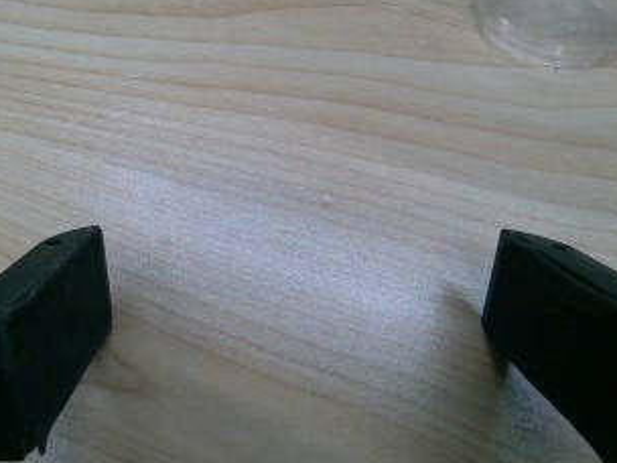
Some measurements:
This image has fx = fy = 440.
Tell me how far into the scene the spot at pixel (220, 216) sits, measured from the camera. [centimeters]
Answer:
Roughly 11.1 cm.
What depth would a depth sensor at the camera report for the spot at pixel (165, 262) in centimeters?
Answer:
About 10.3 cm from the camera.
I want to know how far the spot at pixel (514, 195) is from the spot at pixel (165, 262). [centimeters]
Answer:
Roughly 9.2 cm in a straight line.
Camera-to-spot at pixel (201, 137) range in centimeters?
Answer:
12.1 cm from the camera.
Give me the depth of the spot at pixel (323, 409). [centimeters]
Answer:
Estimated at 9.3 cm.
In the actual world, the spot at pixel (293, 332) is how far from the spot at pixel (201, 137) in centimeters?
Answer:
6.0 cm
